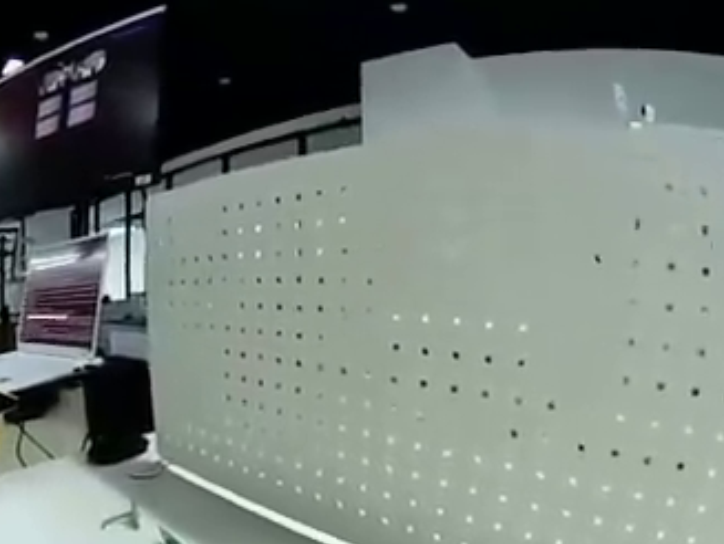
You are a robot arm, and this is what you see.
The camera sees the dark overhead display panel at (x=74, y=109) at a depth of 0.717 m.
Relative to the camera, the point at (x=423, y=454) sits at a depth of 0.353 m.
Comparing how far the point at (x=572, y=503) and the point at (x=304, y=297) are from the camera, the nearer is the point at (x=572, y=503).
Between the point at (x=215, y=463) and the point at (x=490, y=277), the greater distance from the camera belongs to the point at (x=215, y=463).
The point at (x=171, y=516) is at a depth of 0.428 m.
The point at (x=459, y=323) has a depth from the camera of 0.343 m.
The distance of the point at (x=215, y=463) from the dark overhead display panel at (x=74, y=109) is about 0.687 m.
In the real scene, the point at (x=490, y=277) and the point at (x=171, y=516) are separated by 0.407 m, point to point.
